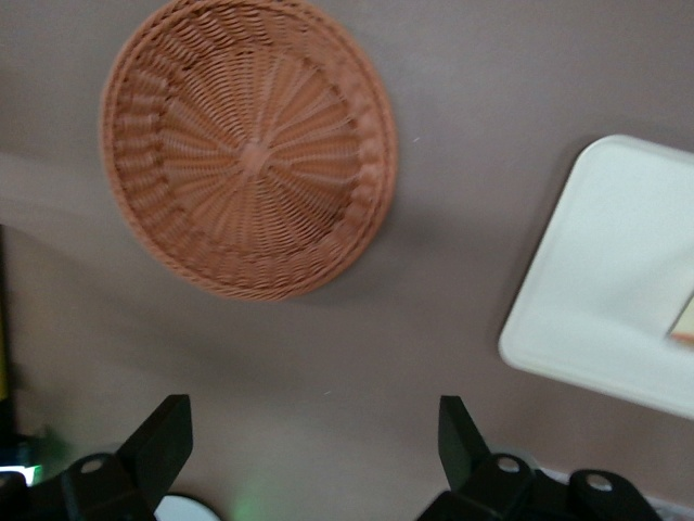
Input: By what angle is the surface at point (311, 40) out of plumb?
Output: 33 degrees
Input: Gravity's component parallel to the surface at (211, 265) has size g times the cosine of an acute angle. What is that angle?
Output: 30 degrees
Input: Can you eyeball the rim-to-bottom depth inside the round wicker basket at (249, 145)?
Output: 4.5 cm
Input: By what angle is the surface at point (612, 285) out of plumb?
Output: 89 degrees
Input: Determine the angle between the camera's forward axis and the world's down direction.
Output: 19 degrees
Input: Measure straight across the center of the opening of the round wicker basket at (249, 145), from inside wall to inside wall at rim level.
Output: 27.3 cm
